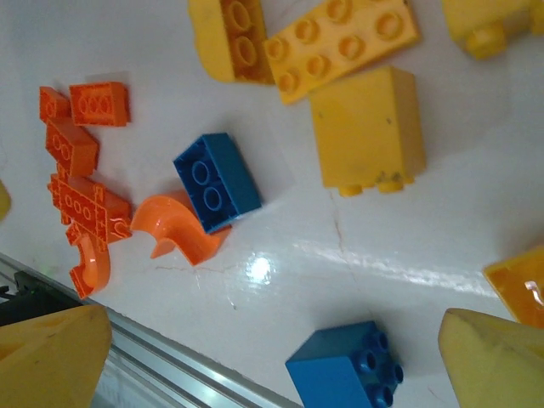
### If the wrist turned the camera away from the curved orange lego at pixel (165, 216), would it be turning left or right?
right

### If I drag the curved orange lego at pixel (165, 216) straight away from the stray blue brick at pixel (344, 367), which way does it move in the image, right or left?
left

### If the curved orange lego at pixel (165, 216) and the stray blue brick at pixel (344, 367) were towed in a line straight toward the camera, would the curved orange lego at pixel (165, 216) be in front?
no

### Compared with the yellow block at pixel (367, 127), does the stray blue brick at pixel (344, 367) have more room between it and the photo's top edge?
yes

